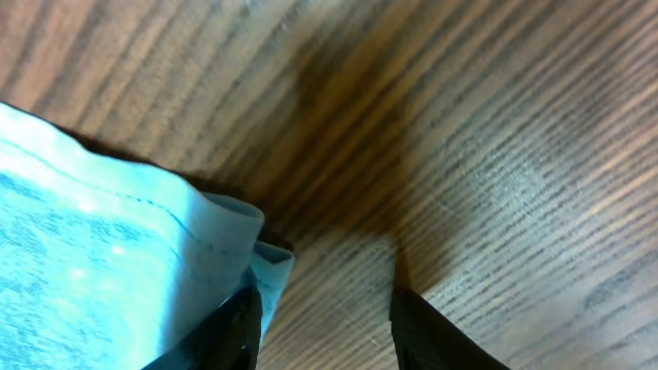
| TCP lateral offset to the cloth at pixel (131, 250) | 5.6 cm left |
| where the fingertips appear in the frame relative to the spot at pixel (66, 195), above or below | below |
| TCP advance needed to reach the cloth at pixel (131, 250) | 0.6 cm |
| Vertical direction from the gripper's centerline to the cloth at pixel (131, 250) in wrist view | up |
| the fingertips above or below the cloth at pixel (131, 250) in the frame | below |
